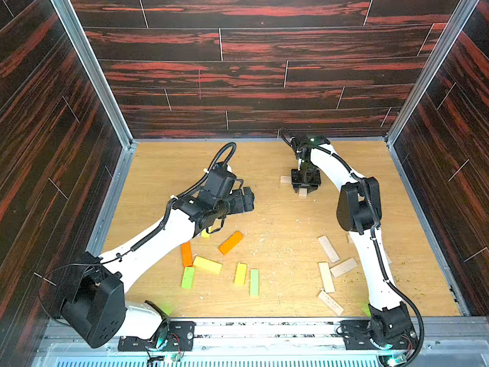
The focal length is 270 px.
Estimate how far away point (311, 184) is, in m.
0.953
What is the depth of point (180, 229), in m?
0.571
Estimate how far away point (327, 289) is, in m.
0.818
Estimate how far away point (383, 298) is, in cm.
66.2
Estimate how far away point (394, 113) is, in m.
1.139
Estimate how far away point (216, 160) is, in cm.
63.7
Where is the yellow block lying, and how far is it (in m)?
(205, 263), 0.874 m
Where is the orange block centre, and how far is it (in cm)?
(230, 241), 92.4 cm
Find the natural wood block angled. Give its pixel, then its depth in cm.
(337, 269), 85.9 cm
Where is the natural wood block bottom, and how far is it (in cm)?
(323, 295), 80.6 cm
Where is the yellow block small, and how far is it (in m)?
(240, 272), 0.848 m
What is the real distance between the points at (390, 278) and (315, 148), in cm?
37.9
